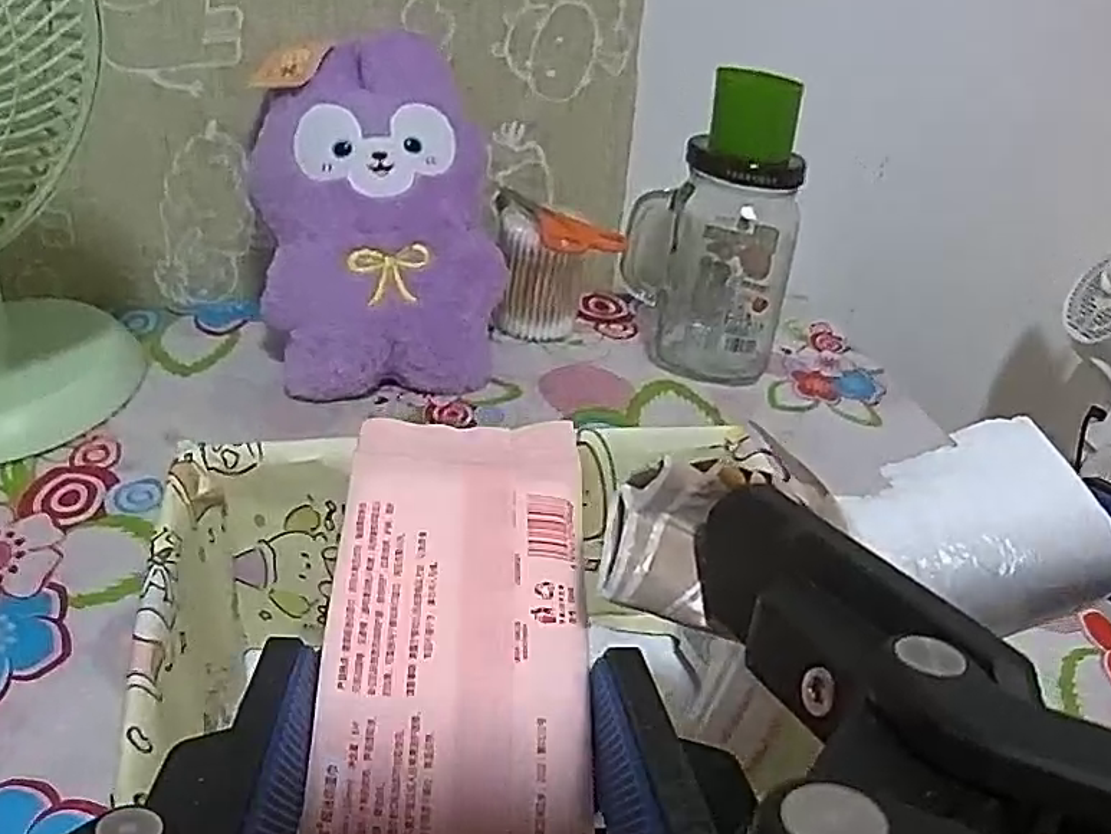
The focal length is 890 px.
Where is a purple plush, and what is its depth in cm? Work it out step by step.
Location: (368, 161)
Edges: (271, 228), (484, 206)
Apparent span = √((484 − 271)² + (228 − 206)²) = 214 px
True span ≈ 12.1 cm
Distance = focal length × true span / apparent span = 890 × 12.1 / 214 = 50.3 cm
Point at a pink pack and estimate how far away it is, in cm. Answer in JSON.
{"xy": [449, 824], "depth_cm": 10.3}
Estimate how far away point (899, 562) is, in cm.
11.9
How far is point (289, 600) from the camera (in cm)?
30.3
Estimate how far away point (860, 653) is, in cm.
8.0
